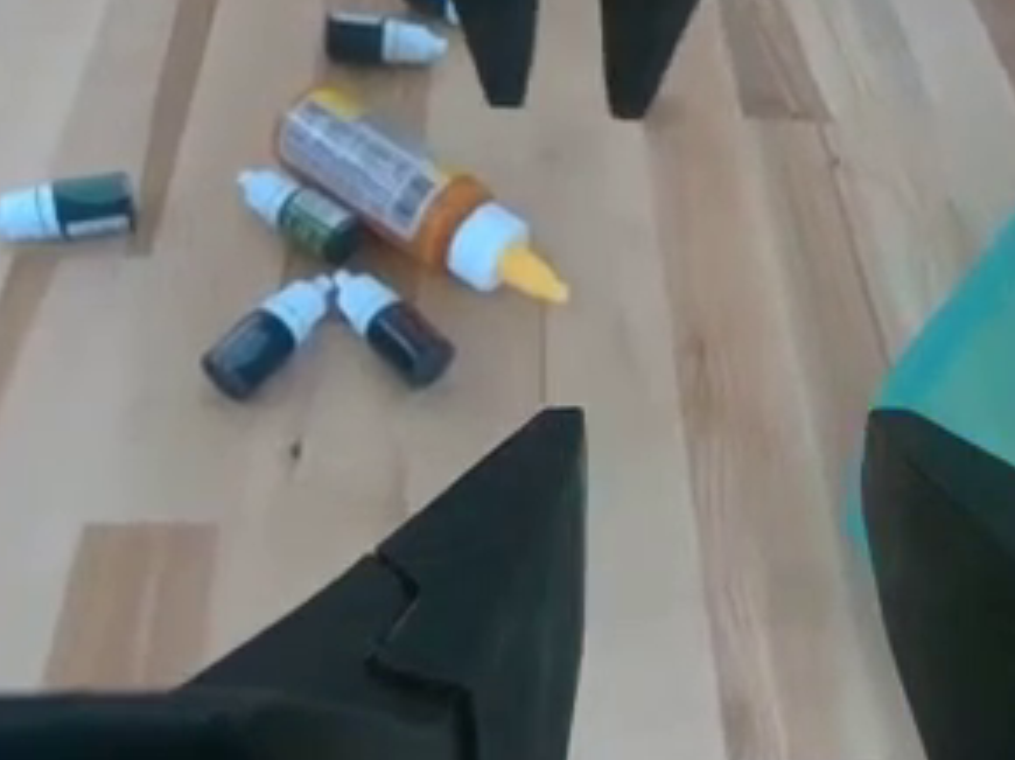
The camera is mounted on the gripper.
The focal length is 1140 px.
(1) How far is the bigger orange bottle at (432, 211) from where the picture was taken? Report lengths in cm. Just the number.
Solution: 37.7
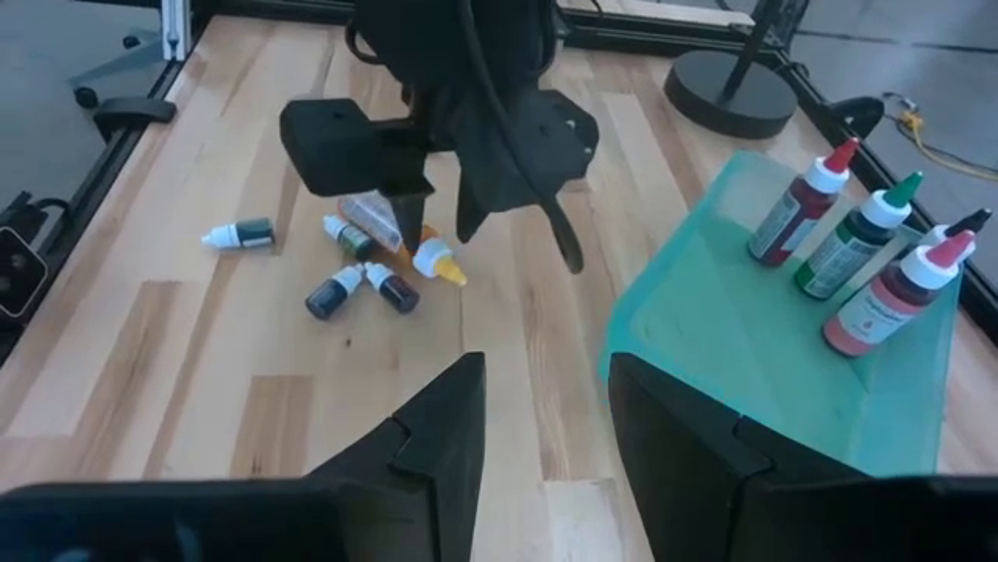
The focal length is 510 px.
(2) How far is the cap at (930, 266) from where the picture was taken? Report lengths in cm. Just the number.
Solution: 32.4
